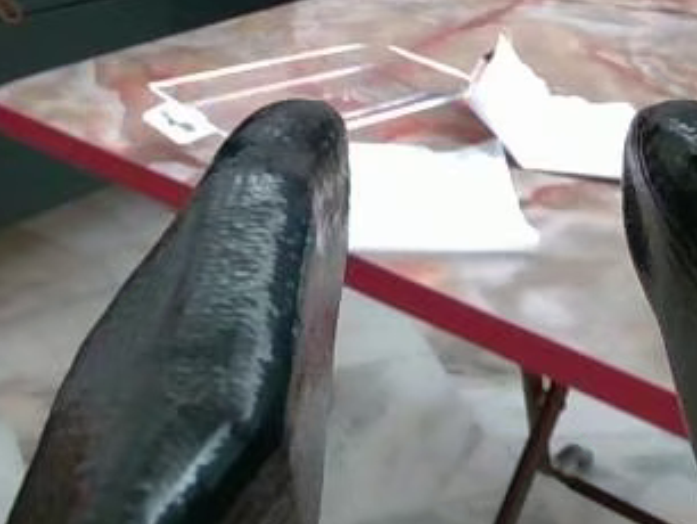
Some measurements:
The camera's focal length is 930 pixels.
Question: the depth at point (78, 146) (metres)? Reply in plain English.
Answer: The depth of point (78, 146) is 0.509 metres.

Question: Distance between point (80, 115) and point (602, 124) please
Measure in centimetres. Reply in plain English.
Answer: The straight-line distance between point (80, 115) and point (602, 124) is 30.3 centimetres.

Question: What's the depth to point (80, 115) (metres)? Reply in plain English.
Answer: In this image, the depth of point (80, 115) is roughly 0.533 metres.

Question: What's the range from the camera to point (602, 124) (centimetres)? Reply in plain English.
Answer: From where the picture was taken, point (602, 124) is about 52.8 centimetres away.

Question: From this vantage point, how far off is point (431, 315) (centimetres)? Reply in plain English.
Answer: Seen from the camera, point (431, 315) lies at a depth of 39.6 centimetres.

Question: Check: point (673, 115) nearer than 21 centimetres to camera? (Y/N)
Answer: Y

